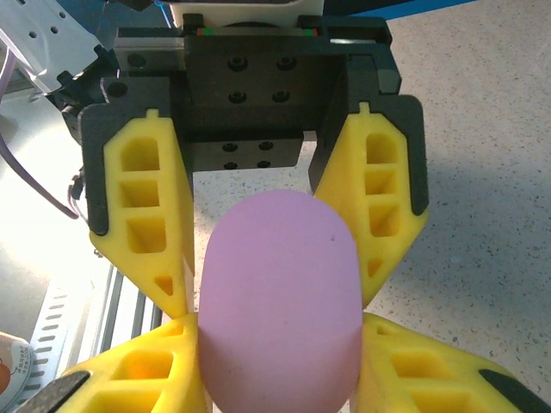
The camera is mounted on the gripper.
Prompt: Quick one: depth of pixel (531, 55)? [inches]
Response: 18.0 in.

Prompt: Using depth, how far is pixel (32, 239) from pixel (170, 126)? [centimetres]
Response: 42.6 cm.

